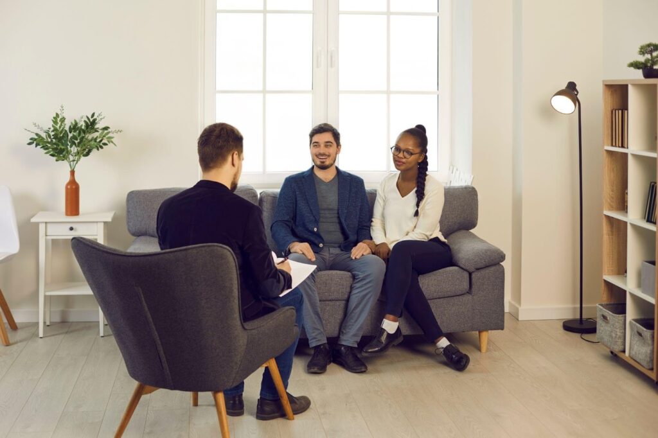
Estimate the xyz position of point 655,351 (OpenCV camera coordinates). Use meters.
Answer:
(1.51, 0.62, 3.66)

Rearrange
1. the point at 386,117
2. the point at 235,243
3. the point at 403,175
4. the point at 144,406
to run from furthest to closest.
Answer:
the point at 386,117
the point at 403,175
the point at 144,406
the point at 235,243

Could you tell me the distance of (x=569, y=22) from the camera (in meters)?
4.88

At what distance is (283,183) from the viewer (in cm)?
447

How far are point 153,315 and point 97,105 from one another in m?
2.64

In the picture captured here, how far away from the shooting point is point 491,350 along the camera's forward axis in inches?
170

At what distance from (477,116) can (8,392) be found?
10.4 feet

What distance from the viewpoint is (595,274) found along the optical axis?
504 cm

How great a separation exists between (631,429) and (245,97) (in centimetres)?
311

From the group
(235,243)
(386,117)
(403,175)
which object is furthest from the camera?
(386,117)

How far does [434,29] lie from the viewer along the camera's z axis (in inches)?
209

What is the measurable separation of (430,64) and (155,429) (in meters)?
3.13

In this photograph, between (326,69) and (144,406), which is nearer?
(144,406)

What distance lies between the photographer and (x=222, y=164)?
296 centimetres

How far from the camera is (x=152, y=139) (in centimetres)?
496

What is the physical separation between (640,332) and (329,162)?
72.9 inches

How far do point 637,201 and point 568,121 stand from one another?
3.65ft

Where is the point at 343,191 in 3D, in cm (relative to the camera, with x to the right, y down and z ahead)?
(8, -15, 447)

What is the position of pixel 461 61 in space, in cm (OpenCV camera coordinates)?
(88, -104, 524)

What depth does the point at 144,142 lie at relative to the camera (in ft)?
16.3

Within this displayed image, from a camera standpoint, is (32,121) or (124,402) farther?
(32,121)

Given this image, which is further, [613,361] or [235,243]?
[613,361]

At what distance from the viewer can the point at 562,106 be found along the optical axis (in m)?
4.55
